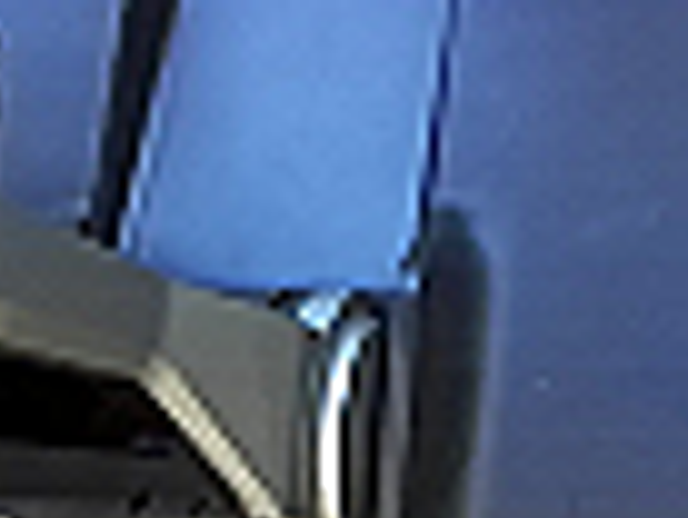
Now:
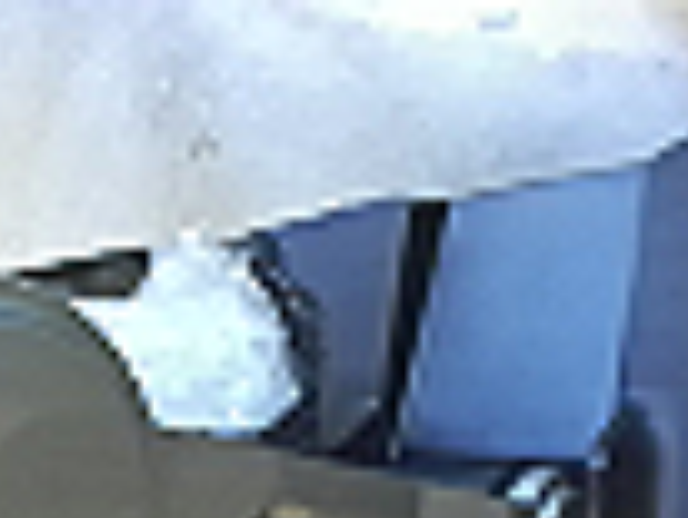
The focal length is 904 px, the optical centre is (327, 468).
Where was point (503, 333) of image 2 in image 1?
[260, 114]
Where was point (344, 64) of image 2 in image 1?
out of view
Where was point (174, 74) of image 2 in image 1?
out of view
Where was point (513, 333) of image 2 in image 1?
[274, 114]
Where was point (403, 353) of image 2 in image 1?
[116, 138]
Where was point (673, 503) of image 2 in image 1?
[496, 346]
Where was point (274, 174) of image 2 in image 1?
out of view
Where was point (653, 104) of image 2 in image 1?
out of view
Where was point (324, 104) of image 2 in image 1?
out of view
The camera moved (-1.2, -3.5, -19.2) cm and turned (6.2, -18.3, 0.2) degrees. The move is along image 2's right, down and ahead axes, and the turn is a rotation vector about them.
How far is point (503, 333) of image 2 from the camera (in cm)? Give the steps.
Match in image 1: (260, 114)
Lens distortion: small
Corrected for the turn = (260, 114) rotated by (-6.2, 18.3, -0.2) degrees = (550, 215)
Disparity in y = 215 − 333 = -118 px
Pixels from centre = 215 − 468 = -253 px
Depth = (focal length × move down − pixels from centre × move ahead) / disparity = (904 × (-3.5) − (-253) × (-19.2)) / (-118) = (-3164 − 4857.6) / (-118) = -8021.6 / (-118) = 68.0 cm
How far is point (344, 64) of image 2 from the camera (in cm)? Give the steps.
Match in image 1: out of view, so can't triangulate
Depth ≈ 103.6 cm
